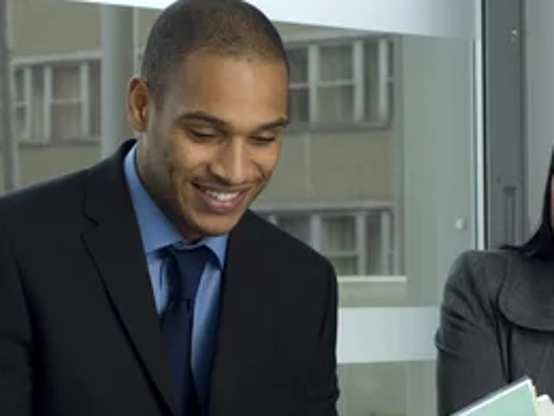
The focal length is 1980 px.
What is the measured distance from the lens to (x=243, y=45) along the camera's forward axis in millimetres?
2549

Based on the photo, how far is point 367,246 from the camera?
15.4 feet

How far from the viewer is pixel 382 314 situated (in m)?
4.52

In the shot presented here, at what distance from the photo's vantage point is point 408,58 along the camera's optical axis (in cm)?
460

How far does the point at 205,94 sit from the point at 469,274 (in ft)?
1.64

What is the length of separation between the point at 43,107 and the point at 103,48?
23 centimetres

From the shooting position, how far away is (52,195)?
8.71 ft

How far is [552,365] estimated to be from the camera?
107 inches

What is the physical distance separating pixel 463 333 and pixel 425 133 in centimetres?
196

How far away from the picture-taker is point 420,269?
464cm

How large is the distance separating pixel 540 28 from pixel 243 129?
2282 mm

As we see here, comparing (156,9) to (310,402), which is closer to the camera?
(310,402)

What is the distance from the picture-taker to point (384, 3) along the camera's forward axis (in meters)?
4.48

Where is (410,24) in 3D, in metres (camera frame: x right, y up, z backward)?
(0.31, 0.42, -4.55)

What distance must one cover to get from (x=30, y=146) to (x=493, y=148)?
1.08 meters

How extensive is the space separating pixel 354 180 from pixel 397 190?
0.15m

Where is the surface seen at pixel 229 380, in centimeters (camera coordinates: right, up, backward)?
(-6, -22, -257)

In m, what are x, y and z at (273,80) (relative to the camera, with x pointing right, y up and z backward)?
(0.00, 0.16, -2.55)

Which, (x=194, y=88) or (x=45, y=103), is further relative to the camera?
(x=45, y=103)

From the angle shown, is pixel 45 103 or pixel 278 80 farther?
pixel 45 103

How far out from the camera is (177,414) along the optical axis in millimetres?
2549
